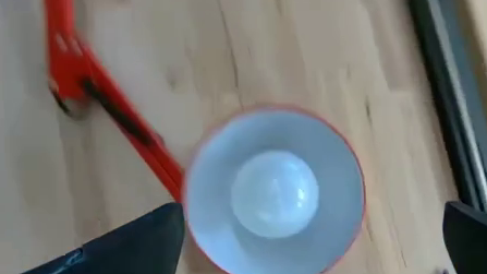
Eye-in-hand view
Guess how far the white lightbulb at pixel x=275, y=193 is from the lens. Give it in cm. It's roughly 22.8 cm from the lens.
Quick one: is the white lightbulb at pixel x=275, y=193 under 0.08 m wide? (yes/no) Yes.
